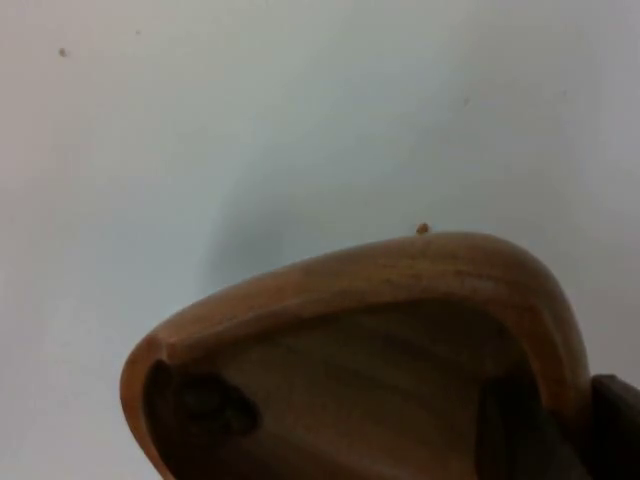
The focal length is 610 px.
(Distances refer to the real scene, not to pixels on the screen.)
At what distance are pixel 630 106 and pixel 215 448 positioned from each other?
0.558 ft

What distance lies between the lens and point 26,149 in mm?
219

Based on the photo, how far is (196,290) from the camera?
0.209 metres

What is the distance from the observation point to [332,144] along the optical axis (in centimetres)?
21.0

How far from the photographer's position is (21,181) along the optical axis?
0.218 m

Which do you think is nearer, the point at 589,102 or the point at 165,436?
the point at 165,436

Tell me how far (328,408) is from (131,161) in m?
0.132

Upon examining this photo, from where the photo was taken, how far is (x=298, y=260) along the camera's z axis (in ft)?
0.681

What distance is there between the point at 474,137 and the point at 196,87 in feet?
0.321

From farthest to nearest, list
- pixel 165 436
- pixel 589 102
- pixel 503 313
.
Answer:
pixel 589 102
pixel 165 436
pixel 503 313

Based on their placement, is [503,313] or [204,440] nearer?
[503,313]

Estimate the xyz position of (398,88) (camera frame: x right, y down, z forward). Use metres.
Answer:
(0.027, -0.058, 0.209)

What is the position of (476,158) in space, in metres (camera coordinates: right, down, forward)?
(0.053, -0.033, 0.205)

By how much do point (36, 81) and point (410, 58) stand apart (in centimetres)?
13.3

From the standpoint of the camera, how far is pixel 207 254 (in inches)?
8.26

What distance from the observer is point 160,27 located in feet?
0.717

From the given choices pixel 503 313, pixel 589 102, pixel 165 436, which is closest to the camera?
pixel 503 313

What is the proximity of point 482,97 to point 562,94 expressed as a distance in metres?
0.026

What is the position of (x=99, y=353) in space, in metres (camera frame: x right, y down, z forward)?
(-0.075, 0.033, 0.210)

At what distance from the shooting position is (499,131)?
20.5 centimetres

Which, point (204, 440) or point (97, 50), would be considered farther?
point (97, 50)

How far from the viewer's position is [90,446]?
208 millimetres

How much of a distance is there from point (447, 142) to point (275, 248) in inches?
2.69
